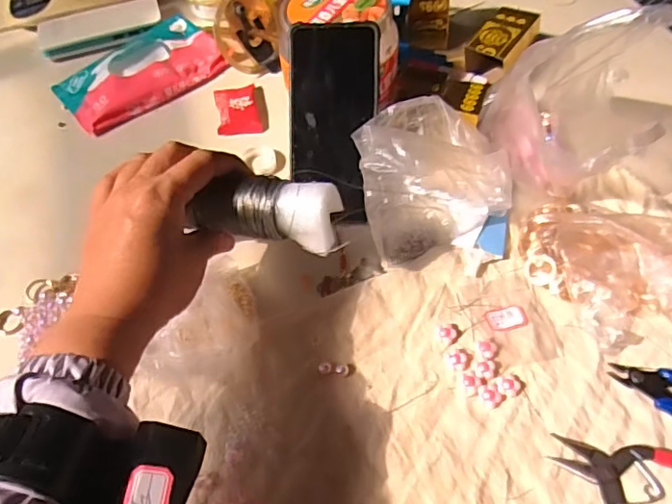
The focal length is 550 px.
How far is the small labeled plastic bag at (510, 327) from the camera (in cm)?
40.5
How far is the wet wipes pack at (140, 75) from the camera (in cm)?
60.6
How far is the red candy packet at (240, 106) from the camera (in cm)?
56.0
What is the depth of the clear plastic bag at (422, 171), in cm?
42.3
